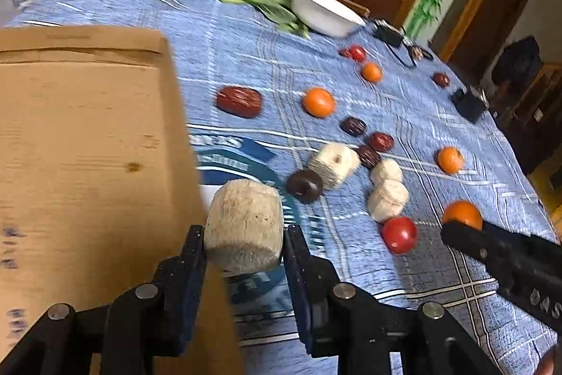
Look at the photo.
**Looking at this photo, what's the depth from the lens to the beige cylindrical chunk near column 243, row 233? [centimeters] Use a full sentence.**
The estimated depth of the beige cylindrical chunk near column 243, row 233 from the camera is 10.6 centimeters.

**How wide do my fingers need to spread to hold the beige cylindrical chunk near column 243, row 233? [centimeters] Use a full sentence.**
For the beige cylindrical chunk near column 243, row 233, the width is 3.1 centimeters.

